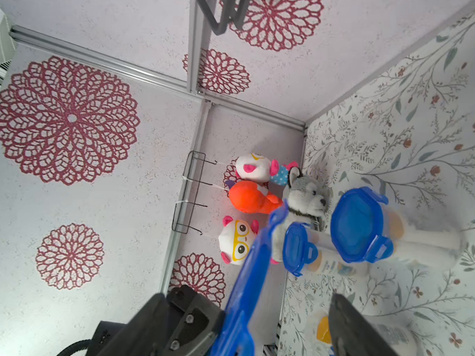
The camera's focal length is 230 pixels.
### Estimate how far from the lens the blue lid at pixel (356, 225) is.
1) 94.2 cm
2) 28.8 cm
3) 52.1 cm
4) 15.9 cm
2)

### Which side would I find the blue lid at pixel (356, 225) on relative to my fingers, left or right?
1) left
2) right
2)

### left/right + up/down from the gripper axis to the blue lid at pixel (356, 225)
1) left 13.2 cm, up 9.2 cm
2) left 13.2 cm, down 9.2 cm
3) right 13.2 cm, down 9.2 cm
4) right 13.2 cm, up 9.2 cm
3)

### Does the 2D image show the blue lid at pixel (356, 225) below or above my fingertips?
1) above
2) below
1)

